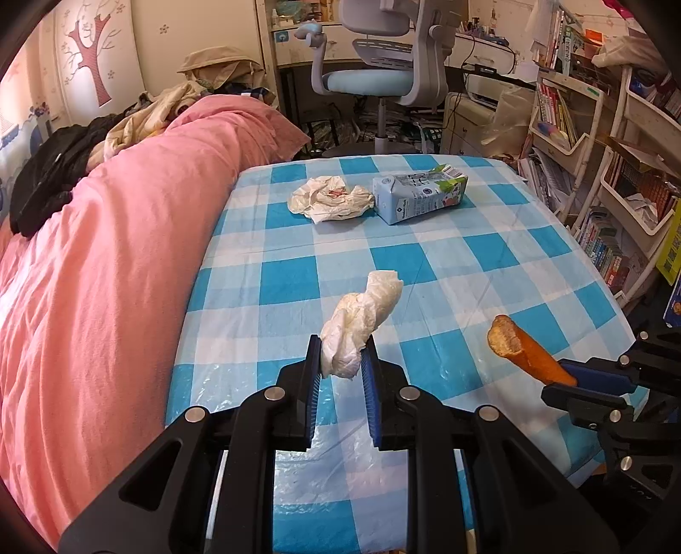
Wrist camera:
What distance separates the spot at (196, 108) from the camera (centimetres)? Its depth is about 54.6 cm.
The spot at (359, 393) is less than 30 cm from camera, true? yes
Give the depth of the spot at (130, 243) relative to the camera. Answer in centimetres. Its depth is about 22.8 cm.
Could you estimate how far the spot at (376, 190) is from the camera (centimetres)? Depth: 29.0 cm.
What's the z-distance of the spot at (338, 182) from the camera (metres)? 0.333 m.
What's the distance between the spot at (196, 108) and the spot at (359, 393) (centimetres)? I'd say 79.1 cm.
